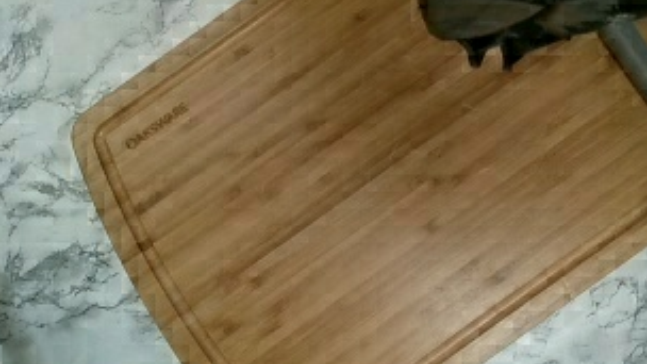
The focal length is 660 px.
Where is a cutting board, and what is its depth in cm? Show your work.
Position in the image: (386, 207)
Opposite edges: (160, 326), (549, 47)
Size in the image = √((549 - 160)² + (326 - 47)²) = 479 px
True size ≈ 32.0 cm
Distance = focal length × true size / size in the image = 660 × 32.0 / 479 = 44.1 cm
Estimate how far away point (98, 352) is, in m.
0.444
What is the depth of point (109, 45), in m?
0.477
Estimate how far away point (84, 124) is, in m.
0.468
